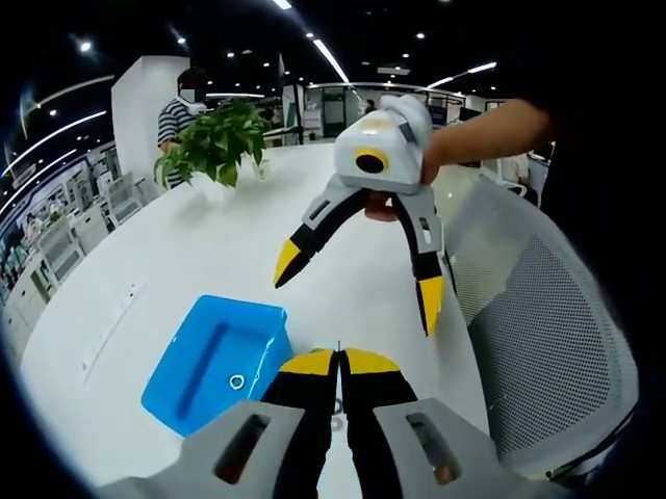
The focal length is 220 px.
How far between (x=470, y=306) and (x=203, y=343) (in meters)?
0.405

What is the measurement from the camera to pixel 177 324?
0.835ft

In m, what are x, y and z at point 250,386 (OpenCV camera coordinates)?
(-0.095, 0.147, 0.192)

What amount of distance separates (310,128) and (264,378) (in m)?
6.535

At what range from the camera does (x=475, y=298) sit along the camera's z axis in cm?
31.2

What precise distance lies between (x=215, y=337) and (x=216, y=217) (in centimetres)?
41.7

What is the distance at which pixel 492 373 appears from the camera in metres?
0.197

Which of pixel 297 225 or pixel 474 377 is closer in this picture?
pixel 474 377

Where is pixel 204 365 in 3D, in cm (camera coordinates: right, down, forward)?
(-16.2, 13.9, 20.4)

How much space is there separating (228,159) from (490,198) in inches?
25.60

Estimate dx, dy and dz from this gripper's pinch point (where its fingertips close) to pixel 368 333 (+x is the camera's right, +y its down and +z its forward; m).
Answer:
(0.034, 0.043, 0.139)

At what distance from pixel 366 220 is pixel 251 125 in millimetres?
458

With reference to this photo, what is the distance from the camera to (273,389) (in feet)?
0.215

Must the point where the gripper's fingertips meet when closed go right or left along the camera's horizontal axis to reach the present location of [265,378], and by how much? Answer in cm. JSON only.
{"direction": "left", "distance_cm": 7.2}

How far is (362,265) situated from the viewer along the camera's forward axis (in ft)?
1.199

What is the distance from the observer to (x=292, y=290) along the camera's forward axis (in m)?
0.321

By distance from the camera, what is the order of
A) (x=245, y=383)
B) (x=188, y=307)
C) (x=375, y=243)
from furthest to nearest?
1. (x=375, y=243)
2. (x=188, y=307)
3. (x=245, y=383)

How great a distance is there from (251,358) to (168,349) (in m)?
0.101

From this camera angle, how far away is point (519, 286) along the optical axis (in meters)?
0.223

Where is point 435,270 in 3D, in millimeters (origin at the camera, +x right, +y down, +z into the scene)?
(82, 17, 171)

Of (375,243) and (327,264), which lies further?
(375,243)

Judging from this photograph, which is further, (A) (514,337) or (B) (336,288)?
(B) (336,288)

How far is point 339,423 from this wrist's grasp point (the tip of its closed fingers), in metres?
0.118

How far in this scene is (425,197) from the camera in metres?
0.191

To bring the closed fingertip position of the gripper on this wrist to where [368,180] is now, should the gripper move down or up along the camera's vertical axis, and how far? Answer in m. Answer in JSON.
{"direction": "up", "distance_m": 0.121}

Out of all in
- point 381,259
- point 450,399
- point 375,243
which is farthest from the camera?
point 375,243

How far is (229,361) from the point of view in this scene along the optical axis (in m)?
0.216
